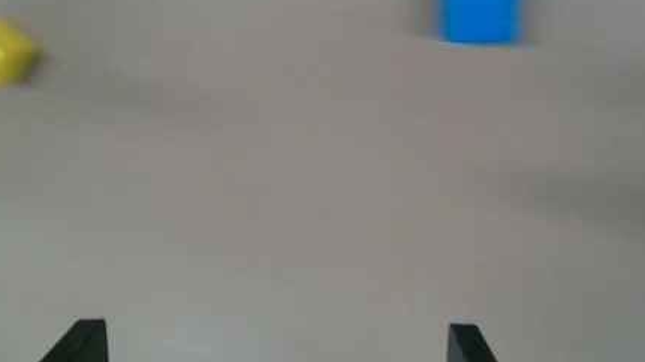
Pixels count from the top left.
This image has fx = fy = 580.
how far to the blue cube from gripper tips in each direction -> Right 12.8cm, up 11.6cm and forward 27.2cm.
